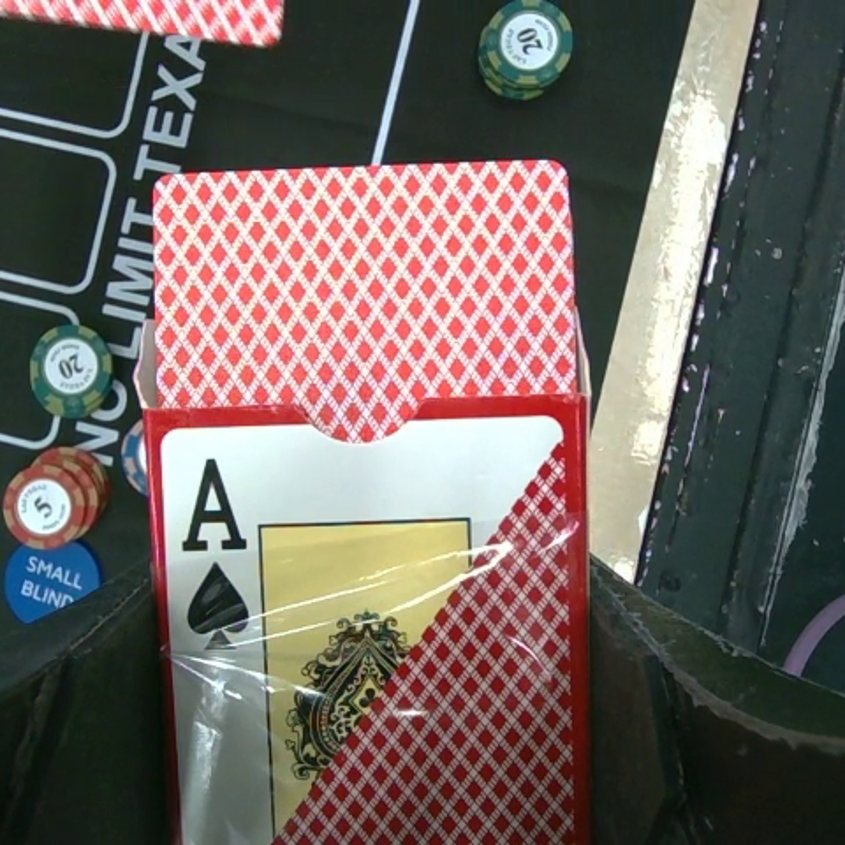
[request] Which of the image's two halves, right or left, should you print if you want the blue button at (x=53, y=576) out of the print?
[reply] right
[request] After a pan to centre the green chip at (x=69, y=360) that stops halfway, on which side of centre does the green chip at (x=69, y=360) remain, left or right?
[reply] left
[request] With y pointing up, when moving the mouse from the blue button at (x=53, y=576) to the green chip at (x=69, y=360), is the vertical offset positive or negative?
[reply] positive
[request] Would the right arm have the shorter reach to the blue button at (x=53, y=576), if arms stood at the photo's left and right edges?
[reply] no
